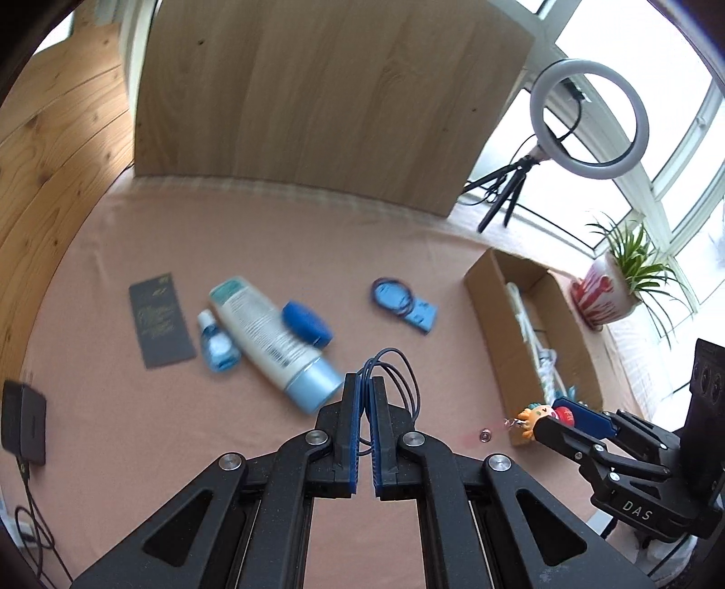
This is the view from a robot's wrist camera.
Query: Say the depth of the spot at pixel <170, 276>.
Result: Roughly 9.2 in.
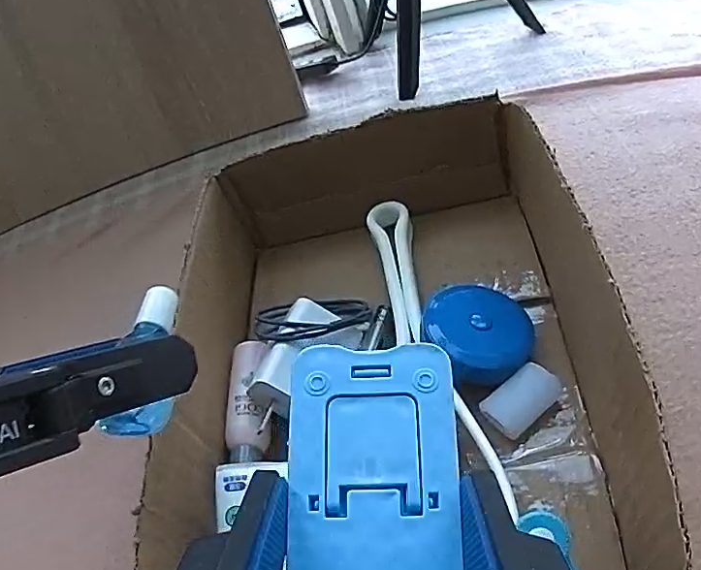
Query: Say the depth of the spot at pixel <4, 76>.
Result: Roughly 16.6 in.
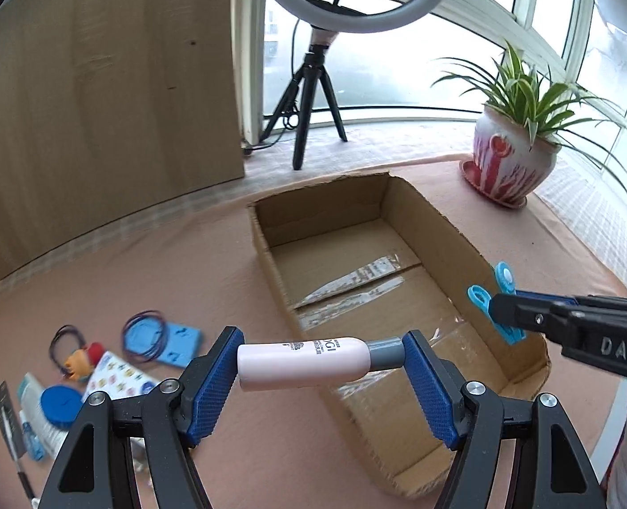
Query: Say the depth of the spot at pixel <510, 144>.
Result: Roughly 11.8 in.
